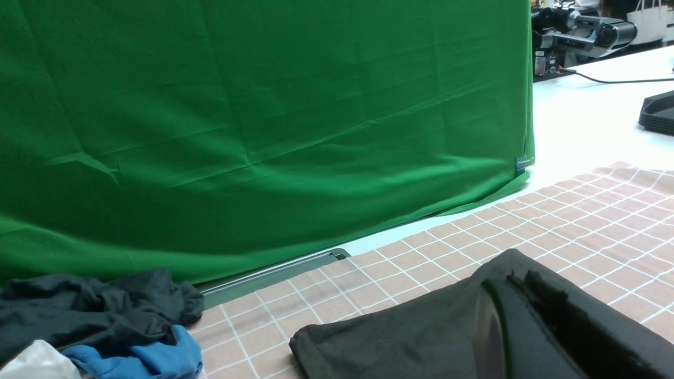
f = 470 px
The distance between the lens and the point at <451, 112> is 30.9 in.
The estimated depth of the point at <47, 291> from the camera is 19.7 in.
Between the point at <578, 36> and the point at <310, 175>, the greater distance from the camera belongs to the point at <578, 36>.
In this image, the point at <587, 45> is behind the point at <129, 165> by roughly 47.6 in.
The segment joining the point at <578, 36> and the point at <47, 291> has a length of 76.4 in.
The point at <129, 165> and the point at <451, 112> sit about 19.5 in from each other.
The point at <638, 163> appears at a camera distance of 37.4 in.
